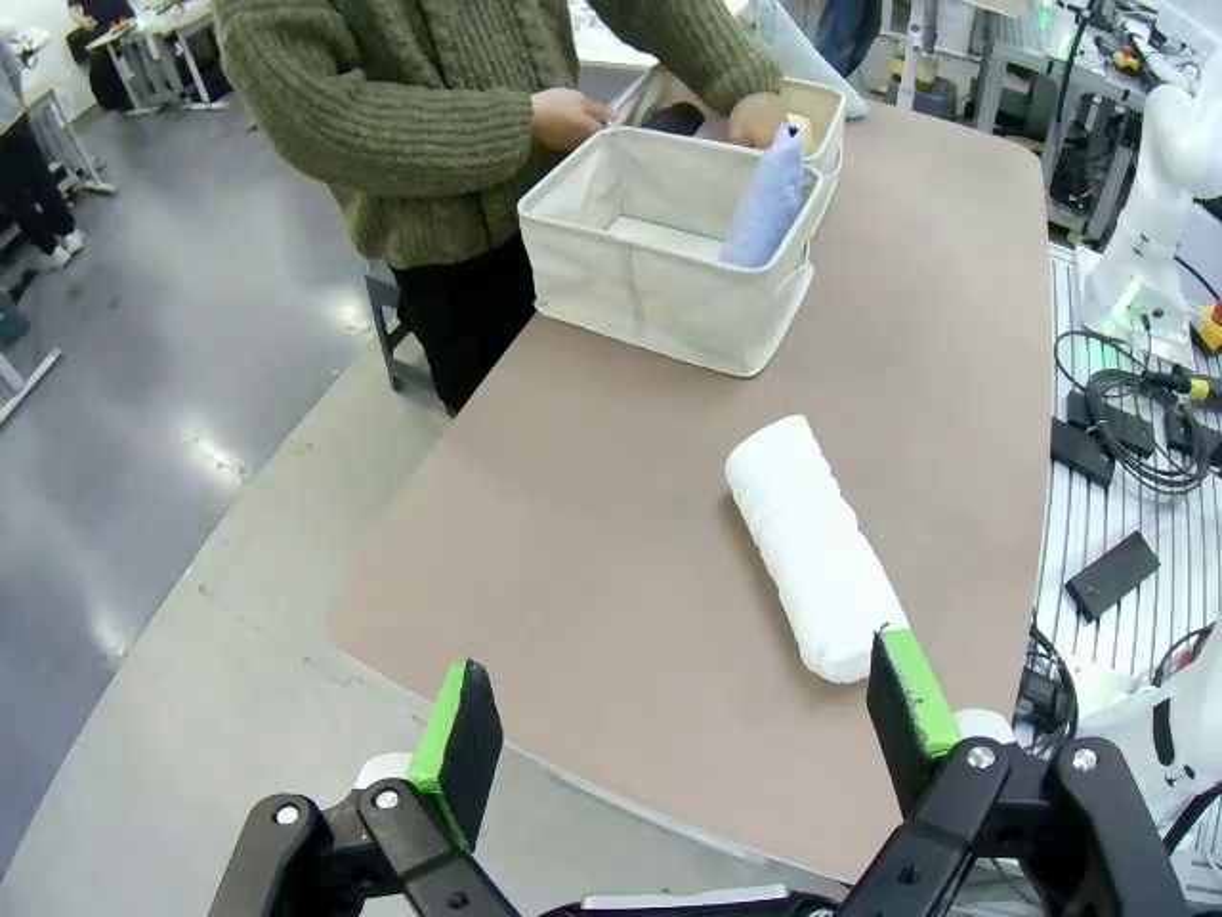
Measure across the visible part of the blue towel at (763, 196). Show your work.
Physical size: about 5.9 cm
Edge pixels: (745, 187), (797, 213)
Size in the image = sqrt((797 - 745)^2 + (213 - 187)^2) = 58 px
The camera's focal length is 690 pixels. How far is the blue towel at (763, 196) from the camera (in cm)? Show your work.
Distance from the camera = focal length * physical size / size in the image = 690 * 5.9 / 58 = 70.2 cm
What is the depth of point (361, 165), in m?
0.620
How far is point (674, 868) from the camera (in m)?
1.155
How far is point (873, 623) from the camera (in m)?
0.475
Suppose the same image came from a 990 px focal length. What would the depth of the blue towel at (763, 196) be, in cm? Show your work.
Distance from the camera = focal length * physical size / size in the image = 990 * 5.9 / 58 = 100.7 cm
